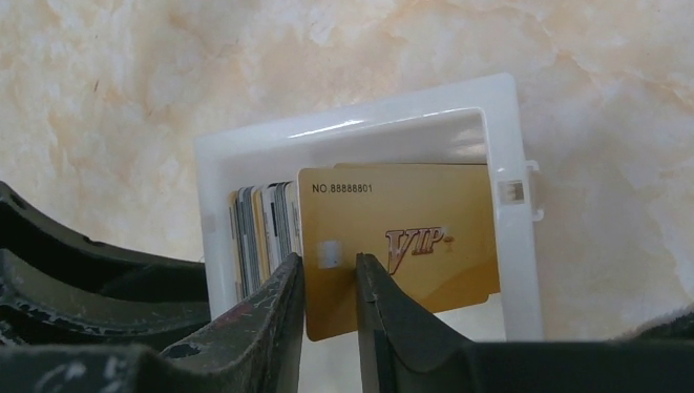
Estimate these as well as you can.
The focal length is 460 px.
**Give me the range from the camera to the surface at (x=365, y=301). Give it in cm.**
11.1 cm.

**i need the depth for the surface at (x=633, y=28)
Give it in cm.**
18.4 cm.

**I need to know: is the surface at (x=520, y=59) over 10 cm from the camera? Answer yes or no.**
Yes.

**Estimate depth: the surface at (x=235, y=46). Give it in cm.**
26.4 cm.

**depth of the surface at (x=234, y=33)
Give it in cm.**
26.4 cm.

